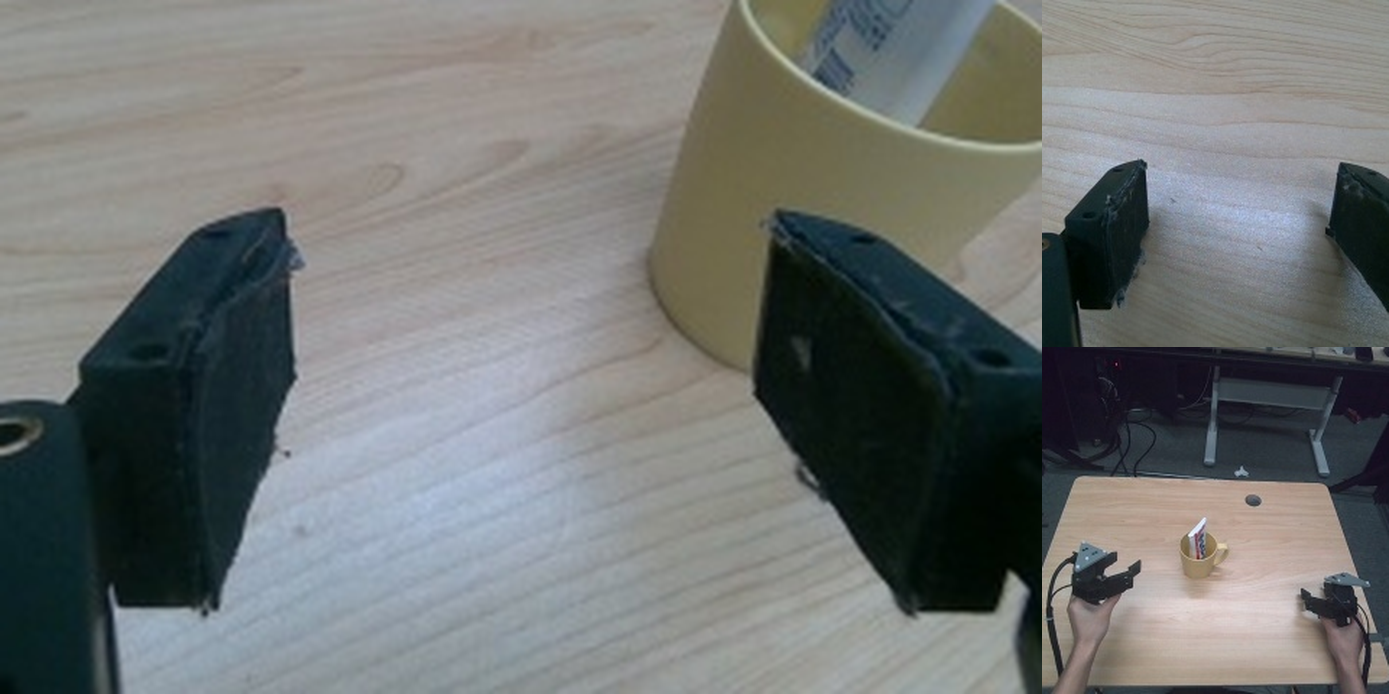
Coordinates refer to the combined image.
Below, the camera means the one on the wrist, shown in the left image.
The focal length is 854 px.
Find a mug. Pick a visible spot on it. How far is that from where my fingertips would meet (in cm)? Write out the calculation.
Where the fingertips would meet: pixel (519, 280), depth ≈ 11.4 cm
Mug: pixel (852, 158), depth ≈ 19.0 cm
Ahead = object depth − fingertip depth = 19.0 − 11.4 = 7.6 cm
Right of the fingertips ≈ 8.1 cm
Down from the fingertips ≈ -2.2 cm
Distance = √(ahead² + right² + down²) = √(7.6² + 8.1² + (-2.2)²) = 11.3 cm
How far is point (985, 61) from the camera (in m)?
0.24
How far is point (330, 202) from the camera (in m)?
0.28
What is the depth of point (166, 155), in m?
0.29
